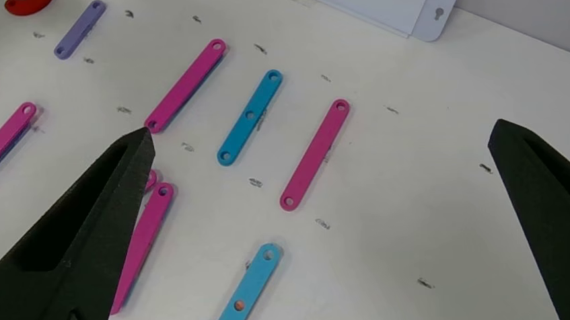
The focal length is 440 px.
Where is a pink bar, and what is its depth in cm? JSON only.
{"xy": [336, 115], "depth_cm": 44.6}
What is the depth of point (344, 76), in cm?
47.1
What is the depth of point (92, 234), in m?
0.10
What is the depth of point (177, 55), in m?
0.50
